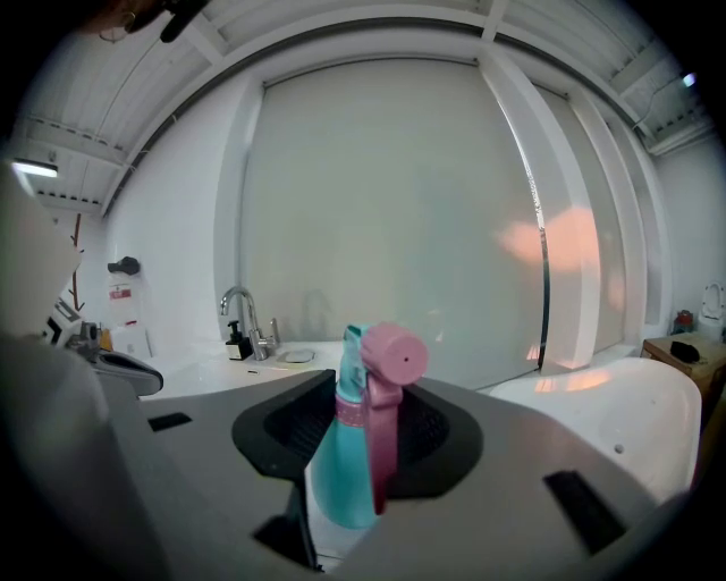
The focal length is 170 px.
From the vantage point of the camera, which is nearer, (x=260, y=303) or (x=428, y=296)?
(x=428, y=296)

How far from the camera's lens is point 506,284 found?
2.088 ft

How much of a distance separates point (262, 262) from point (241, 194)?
41.7 cm

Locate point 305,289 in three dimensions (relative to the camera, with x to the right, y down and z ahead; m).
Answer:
(-0.248, 0.009, 0.710)

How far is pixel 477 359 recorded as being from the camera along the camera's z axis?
65.9 cm

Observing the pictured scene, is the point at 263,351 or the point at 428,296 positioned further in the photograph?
the point at 428,296

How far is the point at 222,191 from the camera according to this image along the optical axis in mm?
621

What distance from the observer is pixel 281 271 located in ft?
2.352

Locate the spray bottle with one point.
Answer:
(351,454)

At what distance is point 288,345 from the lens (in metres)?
0.567

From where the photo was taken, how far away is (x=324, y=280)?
702mm

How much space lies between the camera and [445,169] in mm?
640

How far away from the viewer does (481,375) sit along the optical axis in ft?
2.163

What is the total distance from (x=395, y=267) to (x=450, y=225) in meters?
0.300

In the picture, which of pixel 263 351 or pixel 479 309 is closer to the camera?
pixel 263 351

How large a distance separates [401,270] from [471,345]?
1.496 feet

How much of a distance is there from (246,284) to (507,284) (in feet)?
3.976

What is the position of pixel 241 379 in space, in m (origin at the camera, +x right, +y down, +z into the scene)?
(-0.415, 0.310, 0.466)
